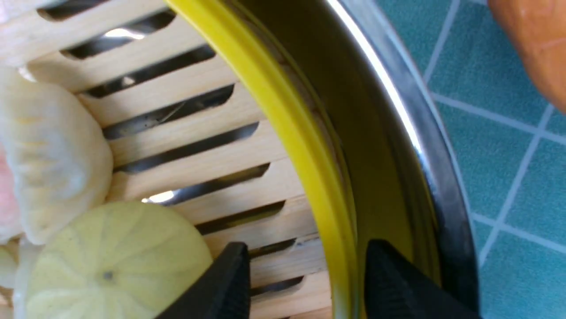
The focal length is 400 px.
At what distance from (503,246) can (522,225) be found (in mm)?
11

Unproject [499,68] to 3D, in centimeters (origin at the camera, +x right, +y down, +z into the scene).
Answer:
(7.9, -3.8, 15.3)

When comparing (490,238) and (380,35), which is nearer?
(380,35)

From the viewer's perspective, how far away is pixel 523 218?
0.519ft

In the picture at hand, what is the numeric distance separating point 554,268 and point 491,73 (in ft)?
0.264

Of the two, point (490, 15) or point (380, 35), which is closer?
point (380, 35)

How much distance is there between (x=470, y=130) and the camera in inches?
6.23

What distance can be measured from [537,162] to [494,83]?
3.5 cm

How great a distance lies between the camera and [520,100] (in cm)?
15.4

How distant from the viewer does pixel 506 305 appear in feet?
0.536

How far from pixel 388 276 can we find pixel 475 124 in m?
0.091

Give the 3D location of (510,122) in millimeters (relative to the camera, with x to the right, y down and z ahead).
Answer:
(84, -17, 155)

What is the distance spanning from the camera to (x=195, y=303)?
0.082 m

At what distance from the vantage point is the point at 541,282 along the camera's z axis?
16.0cm

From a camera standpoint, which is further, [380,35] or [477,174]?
[477,174]

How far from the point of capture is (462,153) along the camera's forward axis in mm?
160

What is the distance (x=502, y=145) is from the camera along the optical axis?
15.7cm

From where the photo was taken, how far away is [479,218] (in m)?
0.161

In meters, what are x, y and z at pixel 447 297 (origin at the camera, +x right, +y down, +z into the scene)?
(0.033, 0.027, 0.085)

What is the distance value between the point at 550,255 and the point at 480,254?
26mm

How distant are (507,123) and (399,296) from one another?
0.102 m
